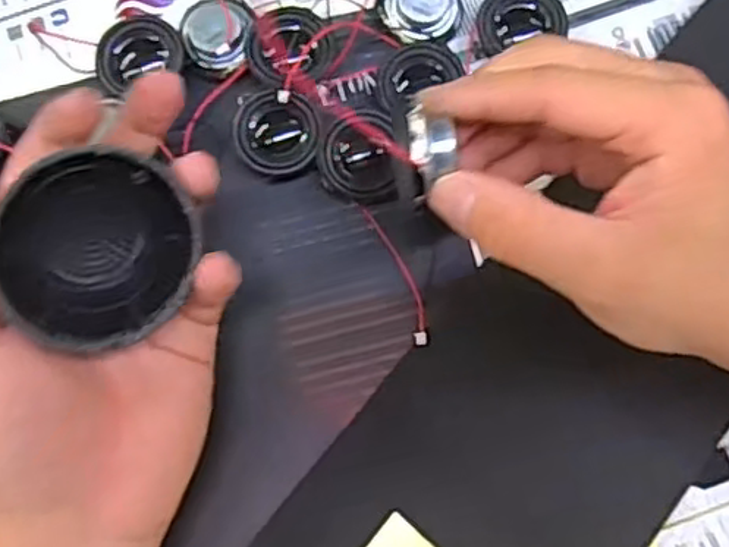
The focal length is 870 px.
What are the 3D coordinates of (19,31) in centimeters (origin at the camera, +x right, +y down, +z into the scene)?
(-15.1, -10.6, 36.3)

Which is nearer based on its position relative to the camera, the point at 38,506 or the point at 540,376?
the point at 38,506

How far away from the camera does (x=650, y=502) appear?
0.340m

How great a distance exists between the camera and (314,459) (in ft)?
1.119

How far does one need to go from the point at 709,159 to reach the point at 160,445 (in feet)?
0.614

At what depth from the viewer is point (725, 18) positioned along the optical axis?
0.342 metres

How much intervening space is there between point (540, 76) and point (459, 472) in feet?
0.529

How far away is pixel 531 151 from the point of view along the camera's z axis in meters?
0.300

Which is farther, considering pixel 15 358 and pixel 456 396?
pixel 456 396

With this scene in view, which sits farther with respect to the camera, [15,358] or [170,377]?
[170,377]

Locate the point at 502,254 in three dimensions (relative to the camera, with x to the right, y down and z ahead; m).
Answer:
(0.040, -0.006, 0.256)

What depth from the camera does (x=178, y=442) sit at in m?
0.289

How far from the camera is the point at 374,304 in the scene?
352mm

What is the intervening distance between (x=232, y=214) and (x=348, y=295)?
0.186ft

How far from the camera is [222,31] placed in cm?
34.3

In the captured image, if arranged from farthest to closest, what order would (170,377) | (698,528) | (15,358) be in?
1. (698,528)
2. (170,377)
3. (15,358)

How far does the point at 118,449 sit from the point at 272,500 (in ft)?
0.274

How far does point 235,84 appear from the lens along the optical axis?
0.345 metres

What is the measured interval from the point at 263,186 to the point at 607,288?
15.0cm

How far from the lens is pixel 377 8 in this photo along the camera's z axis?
14.03 inches

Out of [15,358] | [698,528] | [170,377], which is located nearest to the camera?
[15,358]

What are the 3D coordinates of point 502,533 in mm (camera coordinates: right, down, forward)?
(51, 94, 340)

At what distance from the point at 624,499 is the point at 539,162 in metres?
0.133
